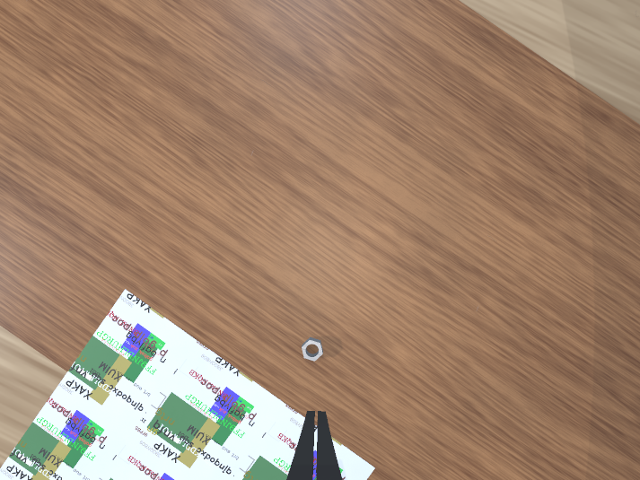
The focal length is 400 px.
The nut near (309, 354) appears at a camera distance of 266 mm.
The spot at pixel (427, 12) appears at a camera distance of 260 mm.
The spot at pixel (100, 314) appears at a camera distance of 273 mm.
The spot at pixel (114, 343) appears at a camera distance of 273 mm.
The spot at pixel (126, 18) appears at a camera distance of 265 mm.
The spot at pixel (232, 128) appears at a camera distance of 266 mm.
